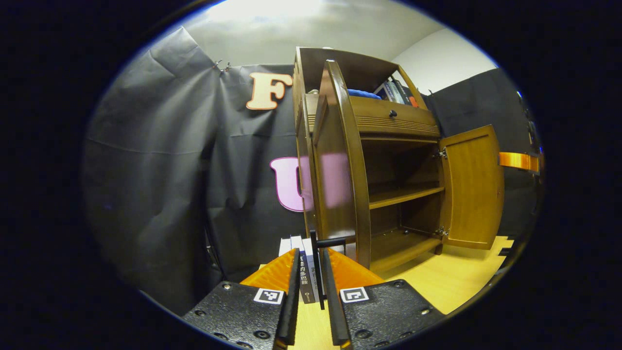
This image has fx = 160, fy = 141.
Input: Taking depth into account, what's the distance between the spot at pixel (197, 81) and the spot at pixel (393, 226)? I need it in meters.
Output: The distance from the spot at pixel (197, 81) to the spot at pixel (393, 226) is 1.360m.
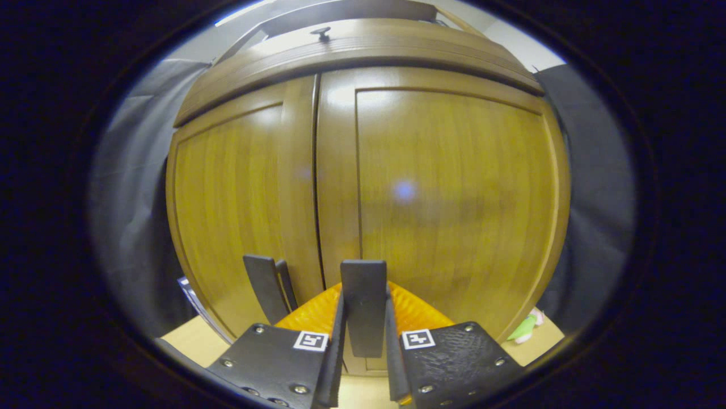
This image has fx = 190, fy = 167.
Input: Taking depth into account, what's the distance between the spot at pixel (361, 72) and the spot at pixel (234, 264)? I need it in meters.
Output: The distance from the spot at pixel (361, 72) to the spot at pixel (234, 264) is 0.262m.
